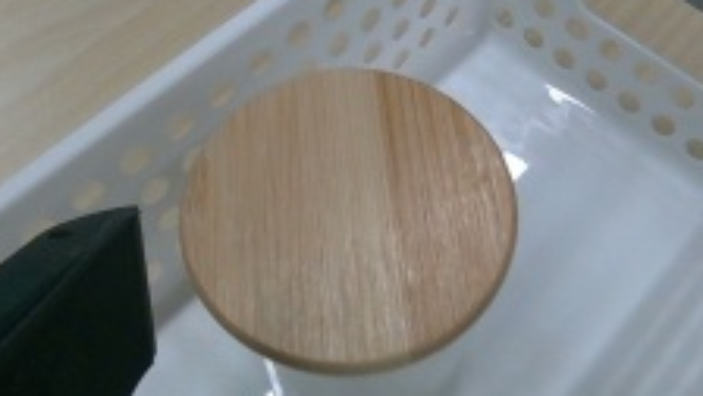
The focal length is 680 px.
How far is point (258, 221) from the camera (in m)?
0.13
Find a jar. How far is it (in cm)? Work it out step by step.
Pixel: (353, 231)
Edge pixels: (180, 221), (516, 221)
Span in the image = 516 - 180 = 336 px
True span ≈ 6.6 cm
Distance = focal length · true span / span in the image = 680 · 6.6 / 336 = 13.4 cm
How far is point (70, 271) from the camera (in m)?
0.07
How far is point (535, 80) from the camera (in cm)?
25.7
